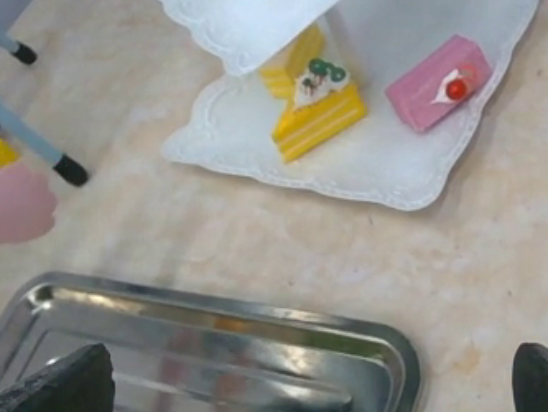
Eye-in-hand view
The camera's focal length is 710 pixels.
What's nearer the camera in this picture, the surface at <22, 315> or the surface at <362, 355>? the surface at <362, 355>
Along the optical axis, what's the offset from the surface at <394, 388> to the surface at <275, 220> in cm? 12.5 centimetres
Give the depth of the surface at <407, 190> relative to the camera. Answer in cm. 46.8 centimetres
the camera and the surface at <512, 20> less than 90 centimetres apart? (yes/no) yes
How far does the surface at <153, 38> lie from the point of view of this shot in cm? 74.4 centimetres
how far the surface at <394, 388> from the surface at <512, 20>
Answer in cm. 28.5 centimetres
